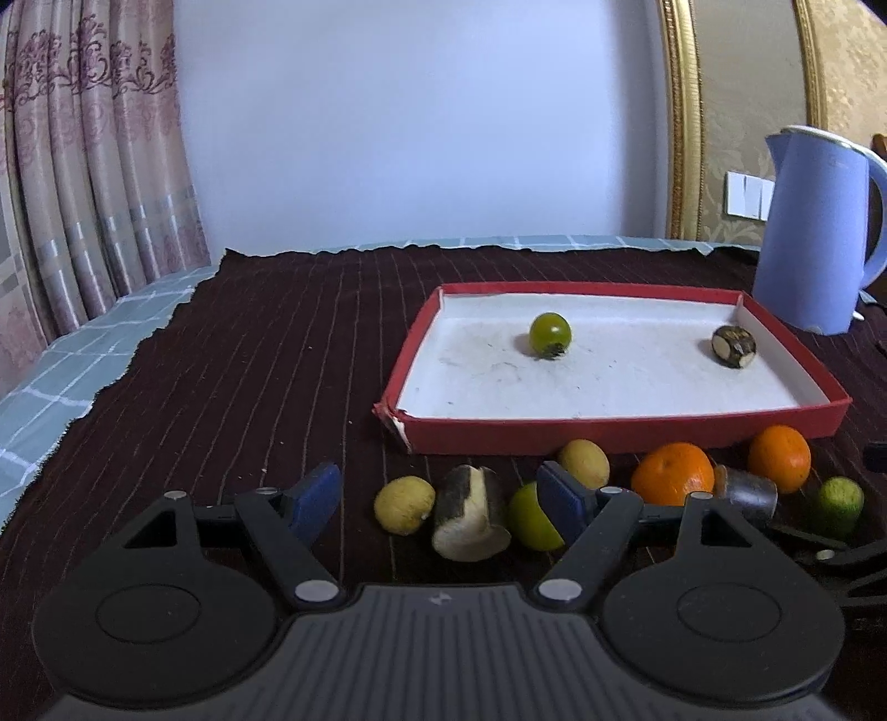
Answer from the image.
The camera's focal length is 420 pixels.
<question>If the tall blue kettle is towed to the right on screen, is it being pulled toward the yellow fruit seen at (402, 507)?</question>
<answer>no</answer>
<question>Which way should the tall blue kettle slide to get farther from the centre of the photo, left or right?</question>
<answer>right</answer>
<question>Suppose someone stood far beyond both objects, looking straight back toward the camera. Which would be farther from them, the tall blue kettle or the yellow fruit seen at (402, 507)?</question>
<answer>the yellow fruit</answer>
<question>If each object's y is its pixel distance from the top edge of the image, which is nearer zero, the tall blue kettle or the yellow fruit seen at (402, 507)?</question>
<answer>the tall blue kettle</answer>
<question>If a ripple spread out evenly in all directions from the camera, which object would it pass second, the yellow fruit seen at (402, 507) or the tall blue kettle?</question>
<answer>the tall blue kettle</answer>
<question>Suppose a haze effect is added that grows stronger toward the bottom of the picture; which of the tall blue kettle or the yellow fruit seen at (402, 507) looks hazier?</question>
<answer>the yellow fruit</answer>
